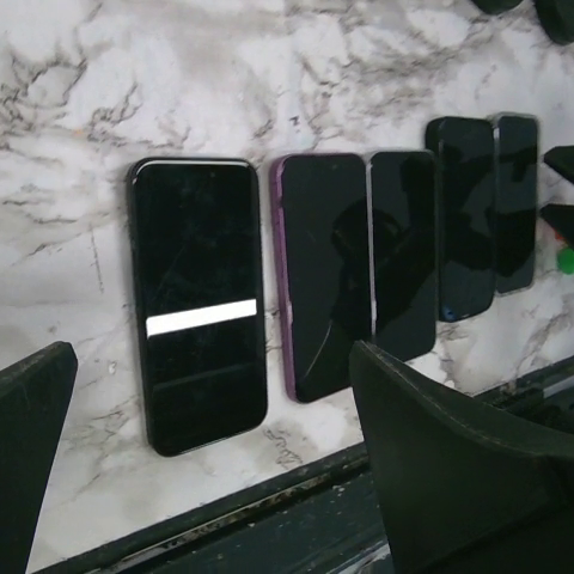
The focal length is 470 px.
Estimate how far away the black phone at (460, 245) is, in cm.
35.1
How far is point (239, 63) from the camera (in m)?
0.245
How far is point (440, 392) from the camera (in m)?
0.099
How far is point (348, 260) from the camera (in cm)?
28.9
